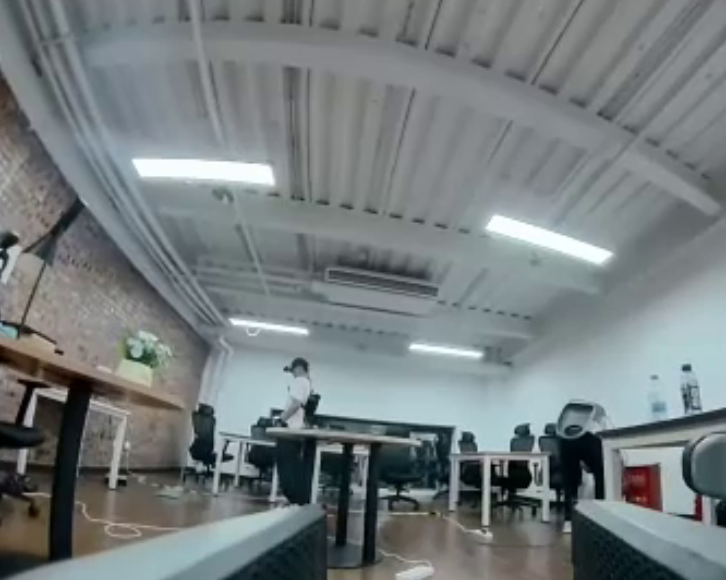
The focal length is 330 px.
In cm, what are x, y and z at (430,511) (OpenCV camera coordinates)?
(71.2, 271.6, 341.6)

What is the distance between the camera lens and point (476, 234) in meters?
3.45

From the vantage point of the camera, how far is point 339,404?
17.230 ft

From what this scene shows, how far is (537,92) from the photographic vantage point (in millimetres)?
1879

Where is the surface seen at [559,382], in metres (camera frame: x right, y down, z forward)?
(2.724, 1.268, 3.914)

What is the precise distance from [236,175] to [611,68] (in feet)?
8.75

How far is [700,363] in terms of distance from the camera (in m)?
1.82

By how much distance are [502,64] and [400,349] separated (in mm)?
4588

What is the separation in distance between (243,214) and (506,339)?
4.38 m

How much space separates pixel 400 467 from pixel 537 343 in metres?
2.91

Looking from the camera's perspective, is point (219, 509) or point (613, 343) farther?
point (613, 343)

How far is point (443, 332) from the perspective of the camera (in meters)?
5.38

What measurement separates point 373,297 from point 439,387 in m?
2.28

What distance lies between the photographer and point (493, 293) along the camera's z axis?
4.45 metres

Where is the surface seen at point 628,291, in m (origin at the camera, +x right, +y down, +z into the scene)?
(2.928, -0.094, 2.911)

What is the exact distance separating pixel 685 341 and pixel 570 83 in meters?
2.45

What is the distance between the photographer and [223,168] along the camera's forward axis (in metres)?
2.35

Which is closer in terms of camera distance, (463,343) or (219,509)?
(219,509)

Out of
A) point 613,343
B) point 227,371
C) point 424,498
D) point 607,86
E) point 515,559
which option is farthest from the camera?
point 227,371

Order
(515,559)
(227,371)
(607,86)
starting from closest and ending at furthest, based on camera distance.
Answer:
(515,559) < (607,86) < (227,371)

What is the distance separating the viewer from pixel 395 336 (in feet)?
19.04

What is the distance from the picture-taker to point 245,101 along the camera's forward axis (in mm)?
2533
